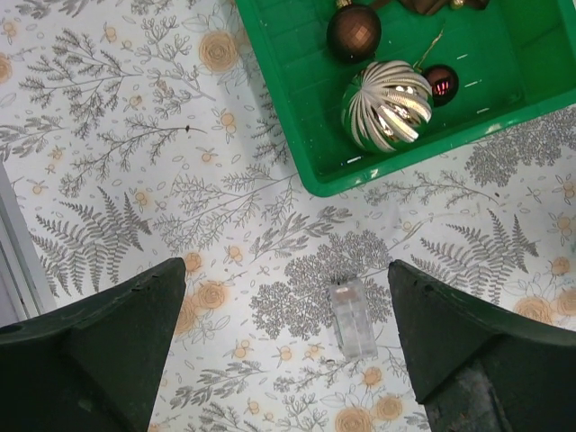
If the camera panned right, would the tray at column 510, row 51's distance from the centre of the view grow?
no

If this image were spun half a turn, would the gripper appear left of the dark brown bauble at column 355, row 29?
no

